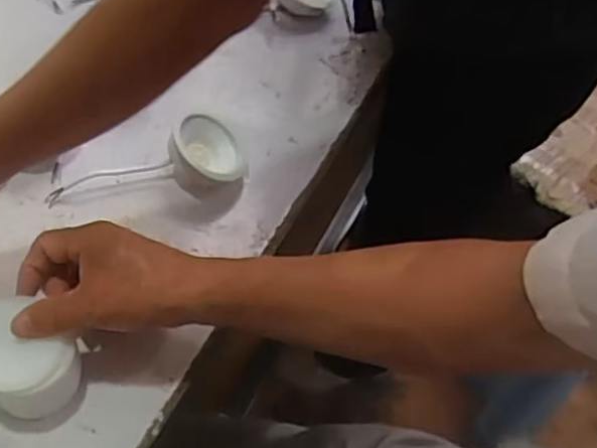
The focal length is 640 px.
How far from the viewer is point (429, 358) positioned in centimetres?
42.8

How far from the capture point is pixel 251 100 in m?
0.609

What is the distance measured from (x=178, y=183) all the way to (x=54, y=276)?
157 mm

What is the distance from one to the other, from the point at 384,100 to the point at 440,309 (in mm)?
307

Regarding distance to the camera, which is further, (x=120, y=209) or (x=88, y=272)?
(x=120, y=209)

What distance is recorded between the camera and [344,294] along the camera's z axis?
0.401 m

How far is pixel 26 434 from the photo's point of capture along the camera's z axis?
38.5cm

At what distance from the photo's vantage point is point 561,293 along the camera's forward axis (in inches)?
14.92

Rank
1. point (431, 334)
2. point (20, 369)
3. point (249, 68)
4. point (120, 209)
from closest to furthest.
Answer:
1. point (20, 369)
2. point (431, 334)
3. point (120, 209)
4. point (249, 68)

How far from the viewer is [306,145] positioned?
0.587 meters

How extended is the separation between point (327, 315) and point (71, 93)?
20.2cm

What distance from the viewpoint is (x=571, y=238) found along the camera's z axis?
0.407m

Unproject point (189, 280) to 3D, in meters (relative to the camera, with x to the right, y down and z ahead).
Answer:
(-0.067, 0.034, 0.383)

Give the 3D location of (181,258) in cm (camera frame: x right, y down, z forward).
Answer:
(-7.4, 2.1, 39.6)

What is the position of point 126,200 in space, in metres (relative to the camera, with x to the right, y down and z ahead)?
(-0.143, -0.019, 0.512)

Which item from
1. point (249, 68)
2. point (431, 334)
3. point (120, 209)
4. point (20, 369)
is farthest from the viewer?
point (249, 68)

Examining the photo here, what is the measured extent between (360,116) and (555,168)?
1.374ft

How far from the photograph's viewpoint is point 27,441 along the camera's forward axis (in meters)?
0.383

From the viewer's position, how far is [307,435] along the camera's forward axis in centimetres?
58.9

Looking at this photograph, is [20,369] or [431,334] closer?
[20,369]

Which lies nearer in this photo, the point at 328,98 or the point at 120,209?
the point at 120,209

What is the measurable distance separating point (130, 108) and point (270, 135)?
223mm

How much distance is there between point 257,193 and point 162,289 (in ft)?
0.612
